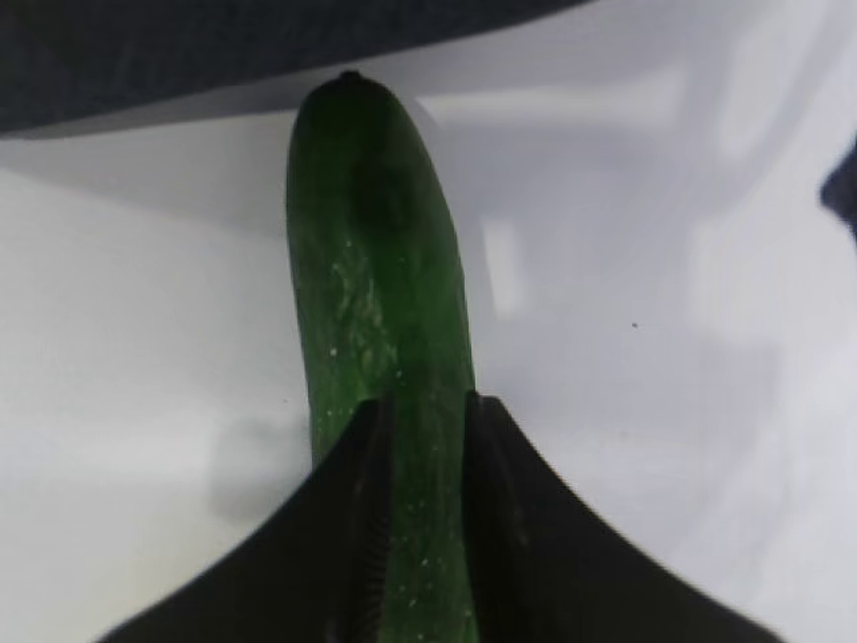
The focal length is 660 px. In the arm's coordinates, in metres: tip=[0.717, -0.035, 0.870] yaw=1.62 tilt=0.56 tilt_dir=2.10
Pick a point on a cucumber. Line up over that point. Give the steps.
Cucumber: pixel (382, 348)
Where the gripper would land: (425, 435)
Error right in the picture ≈ -0.007 m
Error up in the picture ≈ 0.016 m
Picture right, in the arm's axes = (cos(yaw), sin(yaw)) = (cos(1.62), sin(1.62)) = (-0.049, 0.999)
Picture up, in the arm's axes = (-sin(yaw), cos(yaw)) = (-0.999, -0.049)
Move = error right × picture right + error up × picture up = -0.007 × (-0.049, 0.999) + 0.016 × (-0.999, -0.049) = (-0.016, -0.008) m
Target = tip + move = (0.717, -0.035) + (-0.016, -0.008) = (0.701, -0.043) m
Length of the move = √((-0.016)² + (-0.008)²) = 0.018 m
Lined up before the move (within 0.02 m)? 0.018 < 0.02, so yes
